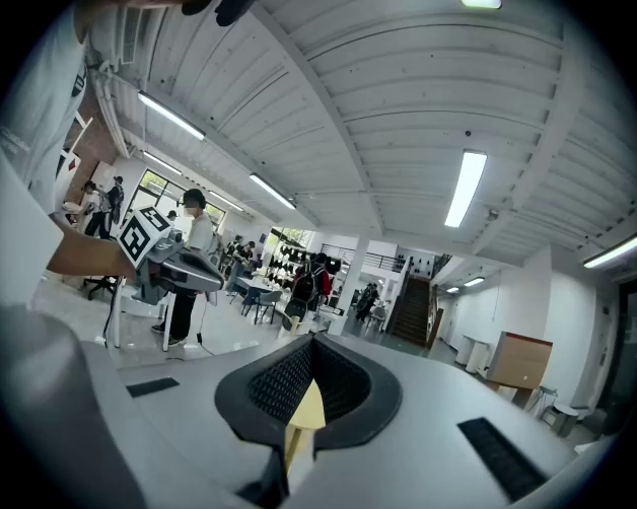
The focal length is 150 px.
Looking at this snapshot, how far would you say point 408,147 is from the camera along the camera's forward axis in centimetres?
135.3

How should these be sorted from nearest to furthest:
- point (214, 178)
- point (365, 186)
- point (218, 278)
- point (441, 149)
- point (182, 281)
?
point (182, 281), point (218, 278), point (441, 149), point (365, 186), point (214, 178)

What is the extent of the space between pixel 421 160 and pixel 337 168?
1.184 m

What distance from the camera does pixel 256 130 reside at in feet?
5.781

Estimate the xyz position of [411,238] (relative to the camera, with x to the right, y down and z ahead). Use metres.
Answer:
(2.090, -0.364, 3.140)

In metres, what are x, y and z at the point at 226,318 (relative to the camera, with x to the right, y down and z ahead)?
(-1.688, 1.175, 2.443)

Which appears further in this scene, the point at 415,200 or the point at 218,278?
the point at 415,200

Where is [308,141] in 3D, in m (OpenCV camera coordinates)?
(-0.129, -1.511, 1.787)

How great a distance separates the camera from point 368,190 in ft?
7.200

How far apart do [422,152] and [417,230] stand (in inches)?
77.46

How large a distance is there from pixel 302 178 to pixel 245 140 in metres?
1.188

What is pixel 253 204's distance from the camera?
4341mm

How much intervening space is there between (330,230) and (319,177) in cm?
193.6

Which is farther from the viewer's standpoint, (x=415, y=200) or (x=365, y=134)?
(x=415, y=200)

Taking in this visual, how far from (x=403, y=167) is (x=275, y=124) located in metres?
1.729

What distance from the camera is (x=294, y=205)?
321.4cm

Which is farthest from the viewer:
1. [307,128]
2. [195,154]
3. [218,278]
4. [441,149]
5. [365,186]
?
[195,154]

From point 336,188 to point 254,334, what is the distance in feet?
9.751

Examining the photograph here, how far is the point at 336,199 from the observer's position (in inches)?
119.58

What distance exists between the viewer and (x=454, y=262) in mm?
3300

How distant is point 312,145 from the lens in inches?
72.58

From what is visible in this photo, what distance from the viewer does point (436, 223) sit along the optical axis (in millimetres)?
2390
